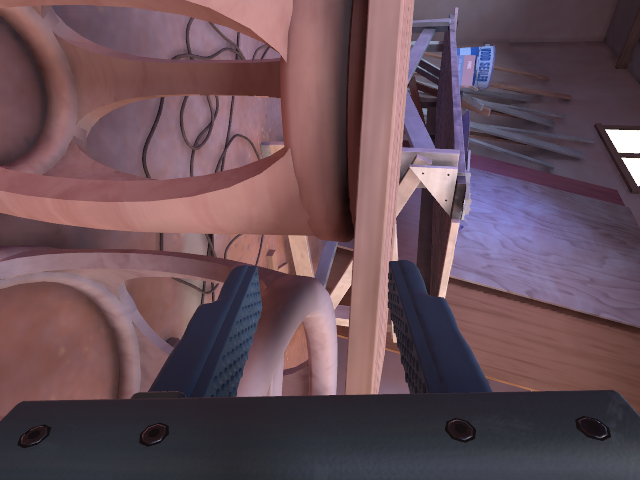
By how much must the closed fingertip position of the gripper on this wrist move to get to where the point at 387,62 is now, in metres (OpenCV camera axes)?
(0.031, -0.104, 0.033)

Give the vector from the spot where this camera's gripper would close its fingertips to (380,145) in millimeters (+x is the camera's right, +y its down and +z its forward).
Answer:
(29, -66, 42)

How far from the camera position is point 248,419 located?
0.229 ft

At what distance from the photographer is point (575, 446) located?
62 millimetres

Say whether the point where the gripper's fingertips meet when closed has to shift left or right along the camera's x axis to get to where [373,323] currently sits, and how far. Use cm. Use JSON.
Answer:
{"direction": "right", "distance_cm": 2.8}

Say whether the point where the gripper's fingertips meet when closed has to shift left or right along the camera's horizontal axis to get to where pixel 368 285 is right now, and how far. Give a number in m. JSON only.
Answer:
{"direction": "right", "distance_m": 0.025}

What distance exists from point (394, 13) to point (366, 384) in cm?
19.6

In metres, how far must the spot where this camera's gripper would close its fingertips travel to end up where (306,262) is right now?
1.418

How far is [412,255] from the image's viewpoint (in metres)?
2.398

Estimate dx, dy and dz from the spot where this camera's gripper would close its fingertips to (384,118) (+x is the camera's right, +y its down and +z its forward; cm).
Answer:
(3.1, -7.9, 3.9)

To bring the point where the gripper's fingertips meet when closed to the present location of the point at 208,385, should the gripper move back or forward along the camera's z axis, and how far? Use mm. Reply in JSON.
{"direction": "back", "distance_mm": 65}

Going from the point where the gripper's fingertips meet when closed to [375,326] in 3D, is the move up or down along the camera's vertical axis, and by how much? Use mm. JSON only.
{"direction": "down", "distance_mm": 30}

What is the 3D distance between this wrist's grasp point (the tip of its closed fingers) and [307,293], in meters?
0.241

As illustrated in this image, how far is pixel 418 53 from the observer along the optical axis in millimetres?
2080

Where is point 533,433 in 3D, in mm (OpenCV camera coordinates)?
(34, 31, 64)

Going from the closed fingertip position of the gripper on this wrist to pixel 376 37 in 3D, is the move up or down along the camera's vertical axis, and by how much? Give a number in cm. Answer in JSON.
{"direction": "up", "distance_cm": 11.5}

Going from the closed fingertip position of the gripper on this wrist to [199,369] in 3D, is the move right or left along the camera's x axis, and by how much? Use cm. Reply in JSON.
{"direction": "left", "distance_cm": 3.2}

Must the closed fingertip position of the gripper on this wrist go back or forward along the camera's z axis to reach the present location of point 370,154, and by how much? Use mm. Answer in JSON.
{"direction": "forward", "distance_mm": 45}
